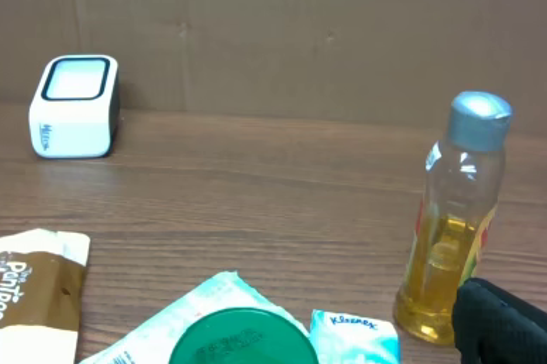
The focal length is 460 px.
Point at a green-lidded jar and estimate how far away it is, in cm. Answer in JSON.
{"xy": [241, 350], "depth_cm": 19.0}
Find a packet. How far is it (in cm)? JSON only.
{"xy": [354, 340], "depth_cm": 27.0}
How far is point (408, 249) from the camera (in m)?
0.388
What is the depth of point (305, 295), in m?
0.339
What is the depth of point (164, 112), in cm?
66.0
